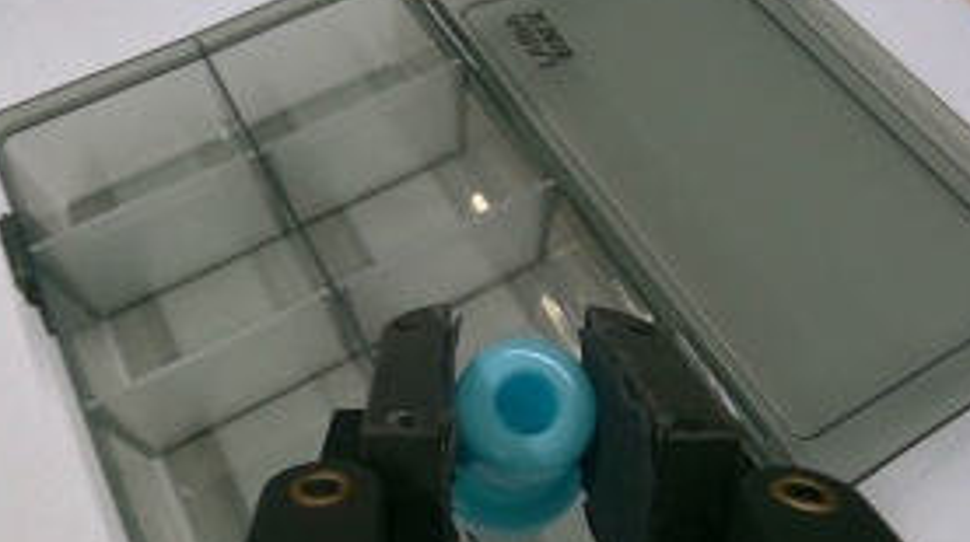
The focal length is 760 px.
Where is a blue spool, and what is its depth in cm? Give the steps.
Position in the image: (527, 396)
Opposite edges: (520, 534), (527, 342)
Span in the image = √((527 − 520)² + (534 − 342)²) = 192 px
True span ≈ 2.5 cm
Depth = focal length × true span ÷ span in the image = 760 × 2.5 ÷ 192 = 9.9 cm
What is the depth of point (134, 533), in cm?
19.5
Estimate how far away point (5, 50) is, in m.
0.284
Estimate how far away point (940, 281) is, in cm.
22.5
